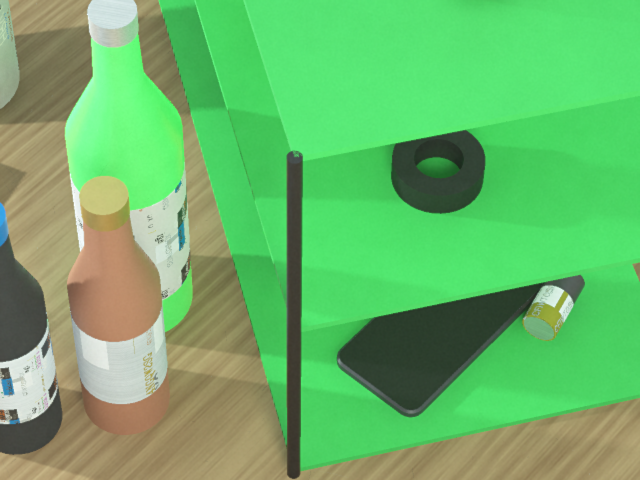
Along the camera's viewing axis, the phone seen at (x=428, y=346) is 1.52 metres out.
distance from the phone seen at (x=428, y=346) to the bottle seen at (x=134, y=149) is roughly 0.27 metres
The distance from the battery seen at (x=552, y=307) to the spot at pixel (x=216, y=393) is 0.24 metres.
